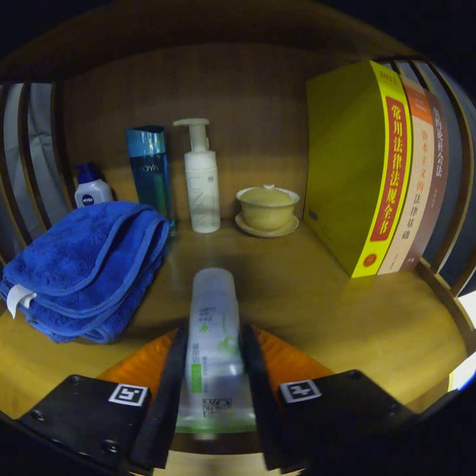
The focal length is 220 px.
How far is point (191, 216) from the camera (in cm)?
30.9
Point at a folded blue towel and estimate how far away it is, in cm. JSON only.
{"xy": [89, 267], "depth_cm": 15.2}
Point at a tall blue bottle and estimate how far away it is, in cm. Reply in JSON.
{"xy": [150, 172], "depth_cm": 25.7}
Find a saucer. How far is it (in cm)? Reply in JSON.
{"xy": [276, 233], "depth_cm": 27.7}
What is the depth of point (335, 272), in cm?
21.6
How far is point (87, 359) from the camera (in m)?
0.139
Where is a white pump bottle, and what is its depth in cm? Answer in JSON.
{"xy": [201, 178], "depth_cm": 27.1}
